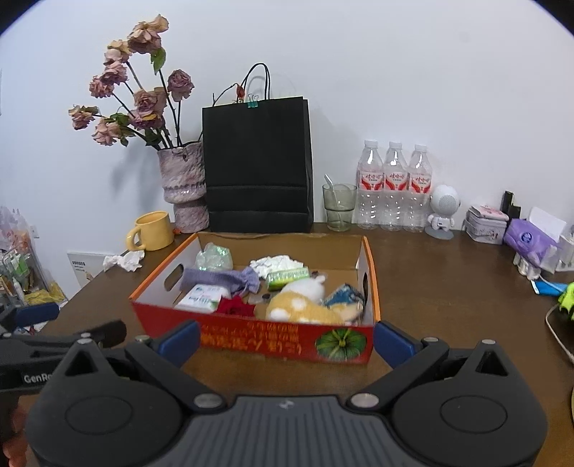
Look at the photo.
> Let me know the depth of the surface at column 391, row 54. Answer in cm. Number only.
47.6
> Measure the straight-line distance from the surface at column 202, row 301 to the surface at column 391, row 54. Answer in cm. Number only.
68.6
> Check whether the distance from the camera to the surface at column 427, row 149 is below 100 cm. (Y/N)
Y.
